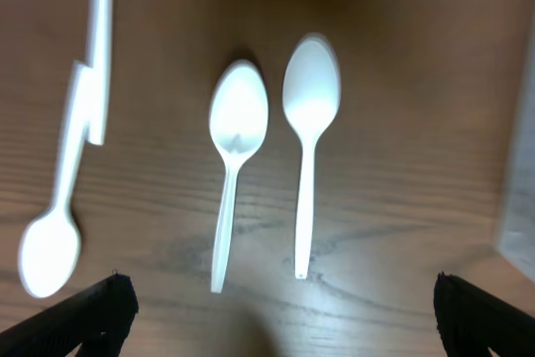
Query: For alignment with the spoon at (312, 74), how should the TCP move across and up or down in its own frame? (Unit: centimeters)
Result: Shift 2.1 centimeters right and 4.1 centimeters up.
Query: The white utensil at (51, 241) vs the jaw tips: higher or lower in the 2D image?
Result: In the 2D image, the white utensil at (51, 241) appears higher than the jaw tips.
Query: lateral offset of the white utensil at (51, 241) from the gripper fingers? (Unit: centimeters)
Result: For the white utensil at (51, 241): 17.1 centimeters left.
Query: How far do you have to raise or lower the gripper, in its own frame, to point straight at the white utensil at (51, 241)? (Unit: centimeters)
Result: Move the gripper 7.5 centimeters down.
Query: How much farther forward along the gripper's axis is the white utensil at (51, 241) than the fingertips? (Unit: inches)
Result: 4.8 inches or so.
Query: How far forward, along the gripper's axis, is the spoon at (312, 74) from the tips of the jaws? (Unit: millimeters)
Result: Approximately 147 millimeters.
